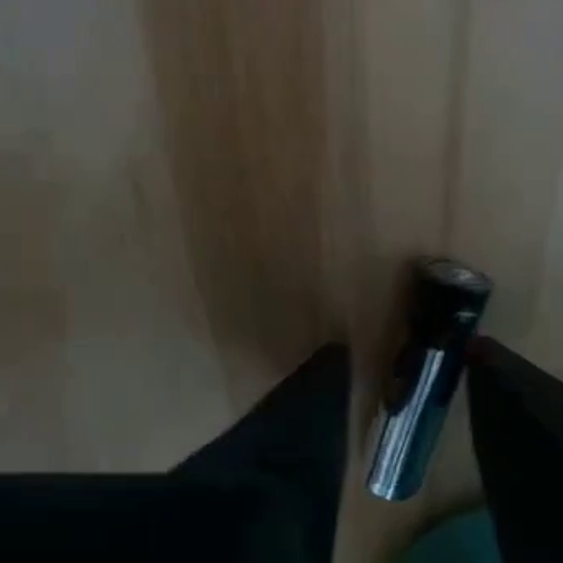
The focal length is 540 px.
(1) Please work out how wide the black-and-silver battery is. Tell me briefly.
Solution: Just about 0.011 metres.
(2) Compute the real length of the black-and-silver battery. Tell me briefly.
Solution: Maybe 0.047 metres.
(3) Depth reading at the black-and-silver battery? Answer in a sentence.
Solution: I'd say 0.089 metres.
